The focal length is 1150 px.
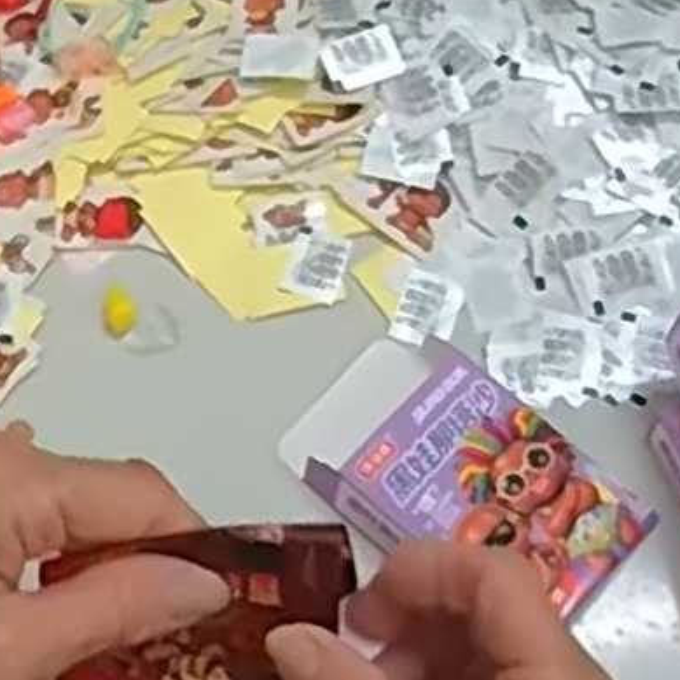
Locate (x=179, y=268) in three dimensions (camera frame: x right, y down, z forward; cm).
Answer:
(-6.6, -2.9, 46.7)

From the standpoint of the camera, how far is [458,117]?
1.580 ft

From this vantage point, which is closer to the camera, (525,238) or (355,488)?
(355,488)

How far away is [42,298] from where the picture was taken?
18.08 inches

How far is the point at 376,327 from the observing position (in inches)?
17.97

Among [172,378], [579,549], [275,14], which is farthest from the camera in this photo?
[275,14]

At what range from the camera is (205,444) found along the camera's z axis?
44.0 cm

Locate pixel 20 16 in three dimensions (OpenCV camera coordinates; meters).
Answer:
(-0.147, -0.148, 0.511)

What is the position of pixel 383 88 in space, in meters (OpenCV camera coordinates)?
(0.019, -0.108, 0.486)

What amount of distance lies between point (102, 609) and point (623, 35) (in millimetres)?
325

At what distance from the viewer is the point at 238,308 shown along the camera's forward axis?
0.460 meters

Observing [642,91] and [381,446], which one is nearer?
[381,446]

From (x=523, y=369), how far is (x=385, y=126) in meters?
0.118

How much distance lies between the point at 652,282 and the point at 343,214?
12.6 cm

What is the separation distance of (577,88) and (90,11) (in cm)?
21.9

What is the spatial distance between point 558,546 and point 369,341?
10.9 centimetres

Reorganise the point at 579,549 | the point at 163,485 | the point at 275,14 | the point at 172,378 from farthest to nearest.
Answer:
the point at 275,14 > the point at 172,378 > the point at 579,549 > the point at 163,485

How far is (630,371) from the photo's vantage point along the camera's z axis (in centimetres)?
44.8

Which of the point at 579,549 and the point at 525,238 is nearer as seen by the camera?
the point at 579,549

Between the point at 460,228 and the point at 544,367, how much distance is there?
6.9 cm

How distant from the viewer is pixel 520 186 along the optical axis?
1.543 feet

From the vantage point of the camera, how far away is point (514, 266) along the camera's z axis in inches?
18.33

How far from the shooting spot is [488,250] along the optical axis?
0.469m
